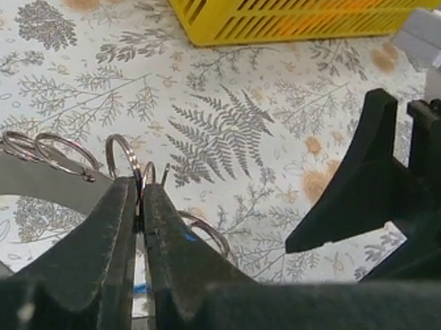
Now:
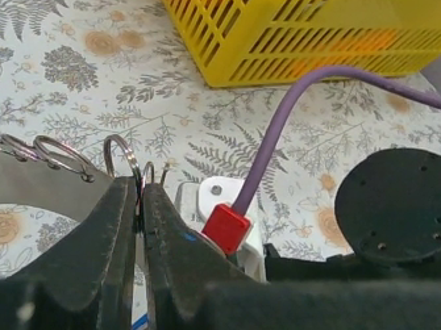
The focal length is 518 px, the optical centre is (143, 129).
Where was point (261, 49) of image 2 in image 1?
[249, 6]
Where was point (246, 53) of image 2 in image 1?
[234, 10]
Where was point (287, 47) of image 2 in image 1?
[276, 5]
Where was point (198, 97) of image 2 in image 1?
[181, 57]
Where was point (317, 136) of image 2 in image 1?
[303, 97]
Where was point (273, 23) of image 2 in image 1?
out of view
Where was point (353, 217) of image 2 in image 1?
moved
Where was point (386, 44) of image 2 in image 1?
[375, 1]
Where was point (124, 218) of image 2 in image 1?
on the gripper
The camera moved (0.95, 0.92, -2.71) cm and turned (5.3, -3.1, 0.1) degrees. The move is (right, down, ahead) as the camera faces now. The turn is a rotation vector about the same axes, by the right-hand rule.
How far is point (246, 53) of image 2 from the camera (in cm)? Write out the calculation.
Same point in image 1: (234, 10)
Lens distortion: small
Without the rotation = (234, 10) rotated by (-5.3, 3.1, -0.1) degrees = (261, 58)
Shift in x = 261 - 246 = 15 px
Pixels from centre = 261 - 143 = 118 px
Depth = (focal length × move right - pixels from centre × move ahead) / shift = (518 × 0.95 - 118 × (-2.71)) / 15 = (492.1 - (-319.78)) / 15 = 811.88 / 15 = 54.1 cm
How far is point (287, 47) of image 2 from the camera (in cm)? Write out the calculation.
Same point in image 1: (276, 5)
Lens distortion: small
Without the rotation = (276, 5) rotated by (-5.3, 3.1, -0.1) degrees = (304, 53)
Shift in x = 304 - 287 = 17 px
Pixels from centre = 304 - 143 = 161 px
Depth = (focal length × move right - pixels from centre × move ahead) / shift = (518 × 0.95 - 161 × (-2.71)) / 17 = (492.1 - (-436.31)) / 17 = 928.41 / 17 = 54.6 cm
